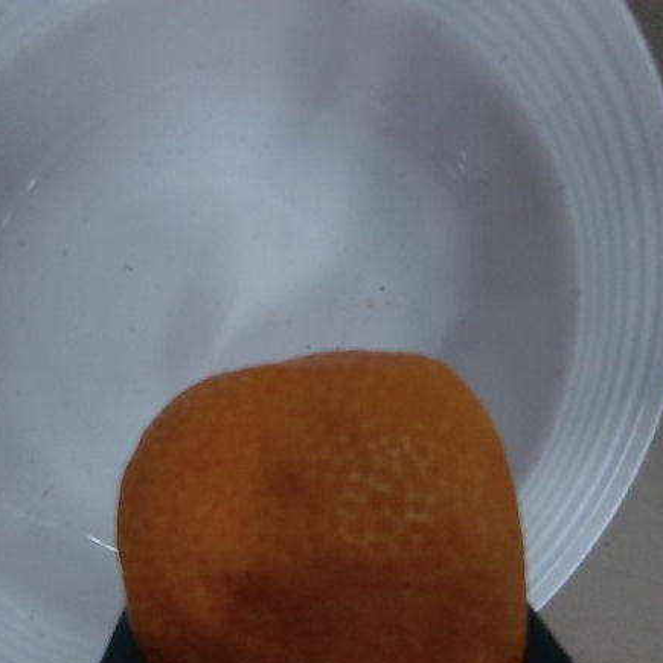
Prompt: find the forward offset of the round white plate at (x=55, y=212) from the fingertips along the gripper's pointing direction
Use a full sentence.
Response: Ignoring sideways offset, the round white plate at (x=55, y=212) is ahead of the fingertips along the tool axis by 11 millimetres.

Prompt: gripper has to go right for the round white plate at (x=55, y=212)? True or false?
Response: False

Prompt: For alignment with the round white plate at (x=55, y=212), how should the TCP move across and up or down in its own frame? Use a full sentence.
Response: To center the round white plate at (x=55, y=212) on the tool axis, the gripper moves 60 millimetres left and 92 millimetres up.

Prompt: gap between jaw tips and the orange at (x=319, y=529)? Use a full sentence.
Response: The distance from the fingertips to the orange at (x=319, y=529) is 56 millimetres.

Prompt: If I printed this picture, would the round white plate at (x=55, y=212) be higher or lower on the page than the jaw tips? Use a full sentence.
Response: In the picture, the round white plate at (x=55, y=212) appears higher than the jaw tips.

